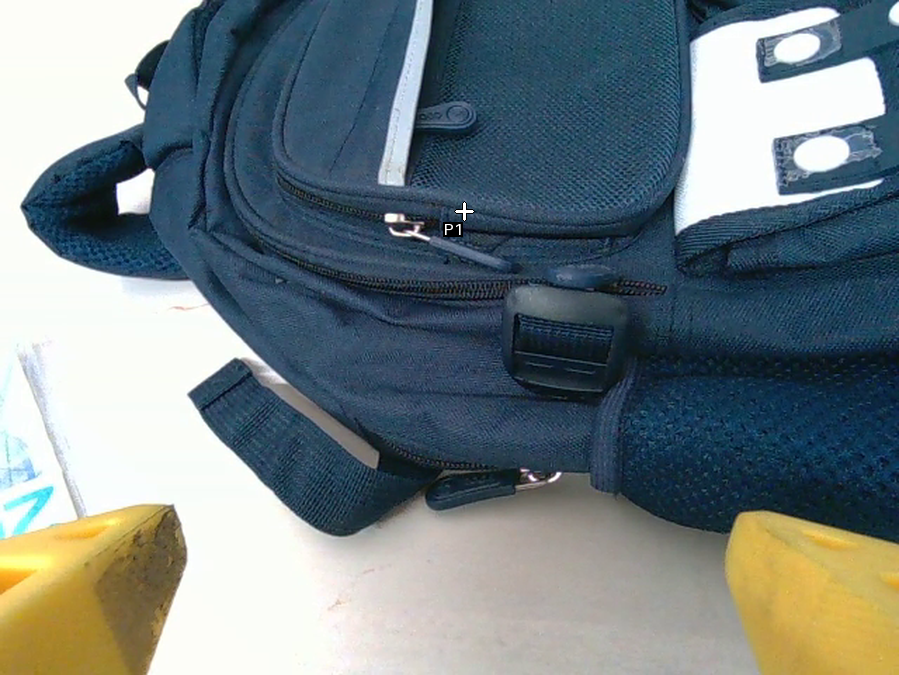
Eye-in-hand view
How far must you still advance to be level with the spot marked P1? 11.1 cm
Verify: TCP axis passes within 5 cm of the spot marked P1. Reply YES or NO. YES
